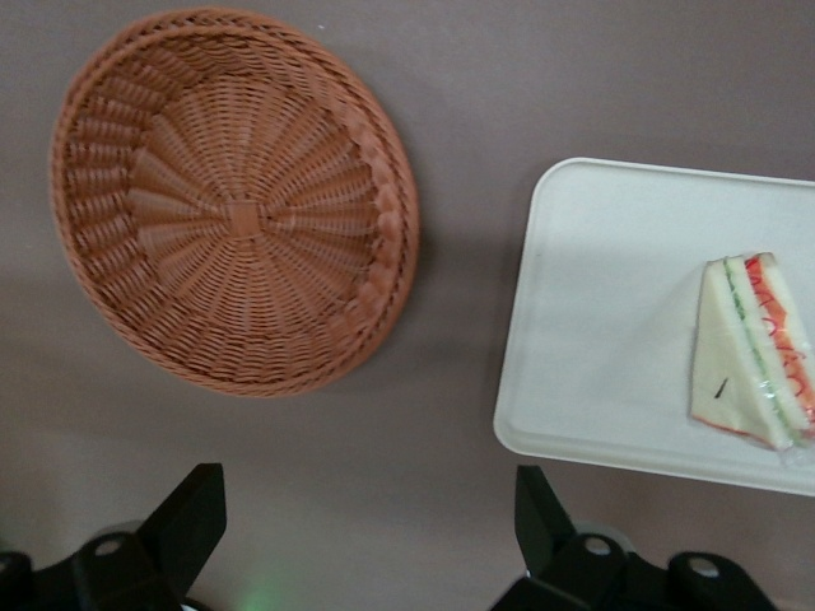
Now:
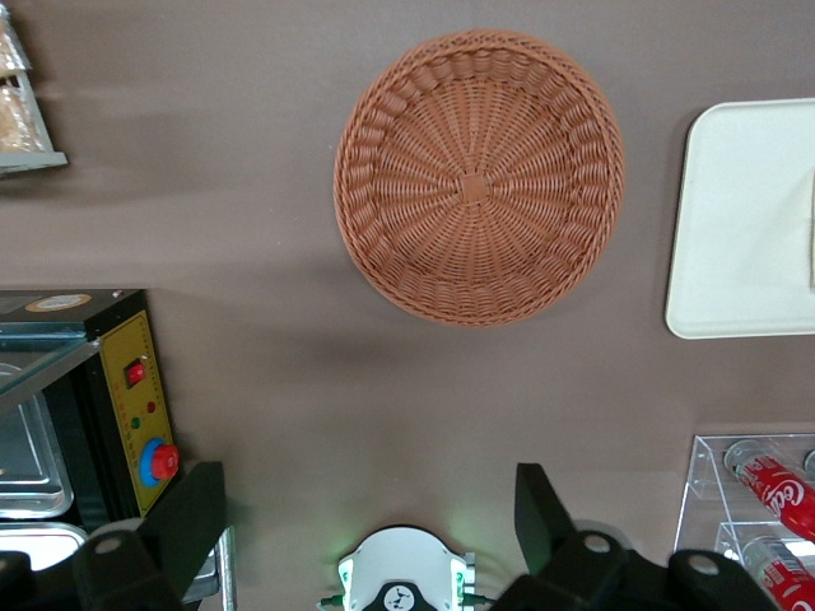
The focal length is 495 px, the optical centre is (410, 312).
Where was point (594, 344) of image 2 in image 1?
[406, 435]
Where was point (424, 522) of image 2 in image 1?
[206, 599]
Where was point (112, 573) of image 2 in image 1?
on the gripper
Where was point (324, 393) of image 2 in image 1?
[87, 432]
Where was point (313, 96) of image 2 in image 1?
[60, 69]
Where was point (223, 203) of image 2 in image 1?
out of view
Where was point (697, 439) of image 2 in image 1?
hidden
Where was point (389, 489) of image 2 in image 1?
hidden
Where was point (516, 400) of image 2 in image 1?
[310, 483]
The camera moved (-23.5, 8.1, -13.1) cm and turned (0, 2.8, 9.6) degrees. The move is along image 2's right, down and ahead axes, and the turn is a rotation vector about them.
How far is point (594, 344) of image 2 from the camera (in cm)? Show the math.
In image 1: (406, 435)
Lens distortion: small
With the camera's turn undone = (406, 435) rotated by (0, -2.8, -9.6) degrees = (402, 436)
Disparity in x = 402 − 594 = -192 px
Pixels from centre = 402 − 410 = -8 px
Depth = (focal length × move right − pixels from centre × move ahead) ÷ disparity = (495 × (-23.5) − (-8) × (-13.1)) ÷ (-192) = (-11632.5 − 104.8) ÷ (-192) = -11737.3 ÷ (-192) = 61.1 cm
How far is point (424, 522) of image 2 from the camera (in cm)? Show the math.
In image 1: (206, 599)
Lens distortion: small
With the camera's turn undone = (206, 599) rotated by (0, -2.8, -9.6) degrees = (229, 637)
Disparity in x = 229 − 424 = -195 px
Pixels from centre = 229 − 410 = -181 px
Depth = (focal length × move right − pixels from centre × move ahead) ÷ disparity = (495 × (-23.5) − (-181) × (-13.1)) ÷ (-195) = (-11632.5 − 2371.1) ÷ (-195) = -14003.6 ÷ (-195) = 71.8 cm
